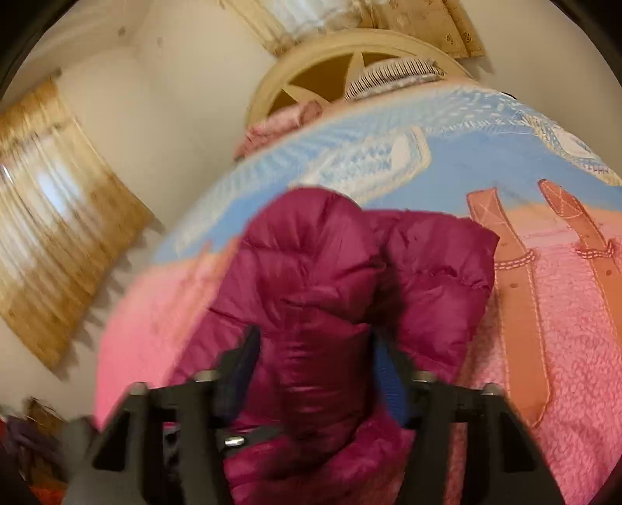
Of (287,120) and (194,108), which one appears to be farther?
(194,108)

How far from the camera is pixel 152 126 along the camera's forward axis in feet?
5.018

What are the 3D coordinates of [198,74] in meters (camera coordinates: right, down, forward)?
(-0.981, -1.668, 1.417)

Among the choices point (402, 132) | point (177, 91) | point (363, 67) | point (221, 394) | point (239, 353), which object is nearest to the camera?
point (221, 394)

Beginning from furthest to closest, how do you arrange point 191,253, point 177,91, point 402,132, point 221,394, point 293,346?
1. point 177,91
2. point 191,253
3. point 402,132
4. point 293,346
5. point 221,394

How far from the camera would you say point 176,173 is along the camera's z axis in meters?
1.797

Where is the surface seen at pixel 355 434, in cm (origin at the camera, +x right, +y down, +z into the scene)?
(3.1, 11.8, 13.6)

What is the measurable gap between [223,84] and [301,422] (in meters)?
2.263

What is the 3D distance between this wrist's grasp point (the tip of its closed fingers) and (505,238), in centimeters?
22.7

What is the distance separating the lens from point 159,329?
44.4 centimetres

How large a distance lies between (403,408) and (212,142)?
8.061 feet

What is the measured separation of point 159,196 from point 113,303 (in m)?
0.947

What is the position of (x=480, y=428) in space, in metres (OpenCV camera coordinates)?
(0.057, 0.055, 0.051)

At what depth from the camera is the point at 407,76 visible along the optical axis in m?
0.960

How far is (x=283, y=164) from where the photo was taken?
0.779 m

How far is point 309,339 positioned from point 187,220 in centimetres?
118.6

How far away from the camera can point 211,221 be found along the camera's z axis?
0.777 metres

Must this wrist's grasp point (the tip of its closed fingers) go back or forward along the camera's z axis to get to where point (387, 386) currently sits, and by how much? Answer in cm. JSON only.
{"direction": "back", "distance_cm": 4.4}

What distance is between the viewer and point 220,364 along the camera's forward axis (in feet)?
0.264

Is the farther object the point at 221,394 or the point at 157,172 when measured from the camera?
the point at 157,172

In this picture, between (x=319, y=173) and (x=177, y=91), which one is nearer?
(x=319, y=173)

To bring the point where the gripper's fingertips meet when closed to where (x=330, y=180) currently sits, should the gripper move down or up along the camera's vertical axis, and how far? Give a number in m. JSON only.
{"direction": "up", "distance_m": 0.217}

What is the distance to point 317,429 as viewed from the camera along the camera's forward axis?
0.404 feet

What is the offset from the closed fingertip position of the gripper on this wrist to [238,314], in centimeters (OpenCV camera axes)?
(-6.3, 0.5, 6.6)

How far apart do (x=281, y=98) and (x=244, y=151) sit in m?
0.588

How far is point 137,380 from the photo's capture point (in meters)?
0.359

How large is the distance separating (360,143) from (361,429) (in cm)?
62.6
